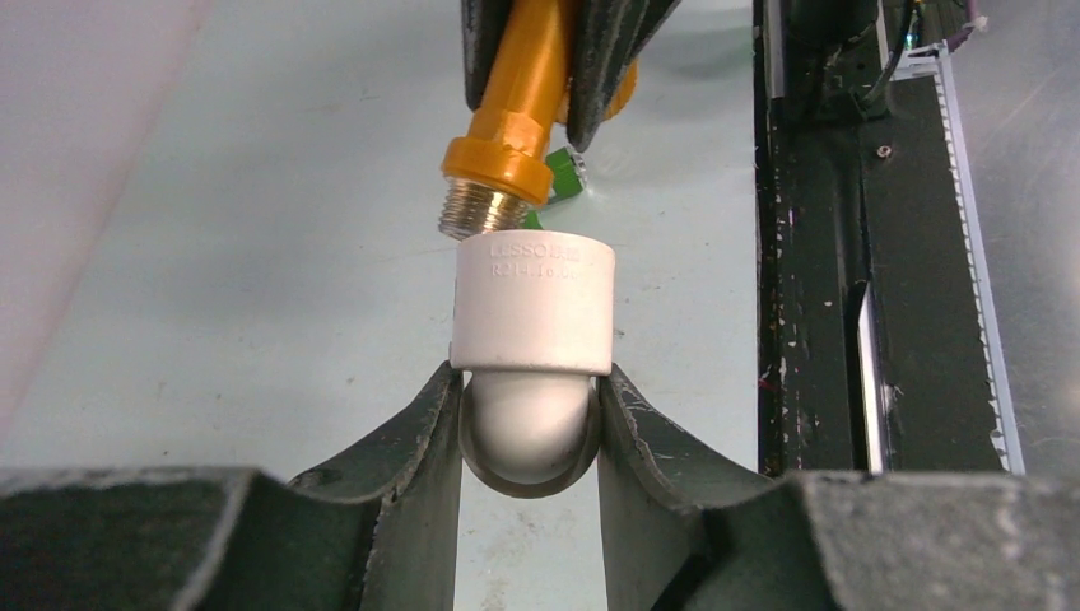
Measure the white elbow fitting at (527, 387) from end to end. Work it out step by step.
Actual size ≈ 5.8 cm
Edge pixels: (520, 497), (539, 230)
Size in pixels = √((539 − 520)² + (497 − 230)²) = 268 px
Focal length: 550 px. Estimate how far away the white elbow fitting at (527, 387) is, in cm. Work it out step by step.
Distance from the camera = focal length × actual size ÷ size in pixels = 550 × 5.8 ÷ 268 = 11.9 cm
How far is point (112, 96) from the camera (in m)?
0.654
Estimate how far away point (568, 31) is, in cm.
13.1
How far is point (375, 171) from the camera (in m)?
0.547
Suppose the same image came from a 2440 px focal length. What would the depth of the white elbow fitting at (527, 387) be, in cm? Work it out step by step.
Distance from the camera = focal length × actual size ÷ size in pixels = 2440 × 5.8 ÷ 268 = 52.8 cm
